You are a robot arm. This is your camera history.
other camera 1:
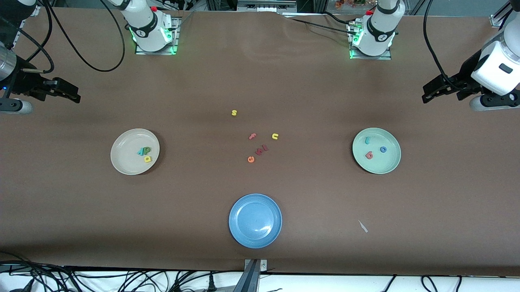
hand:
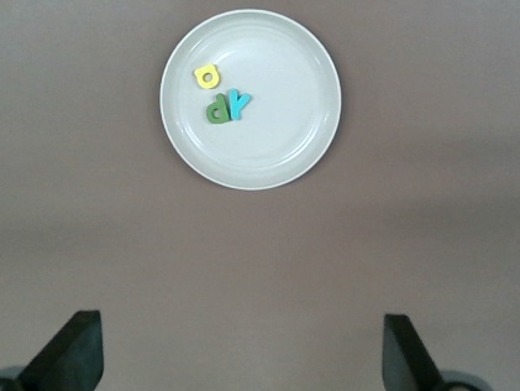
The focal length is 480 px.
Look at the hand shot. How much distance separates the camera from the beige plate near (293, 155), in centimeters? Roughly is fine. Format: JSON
{"answer_cm": 55}
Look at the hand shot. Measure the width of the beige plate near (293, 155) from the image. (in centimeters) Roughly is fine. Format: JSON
{"answer_cm": 20}
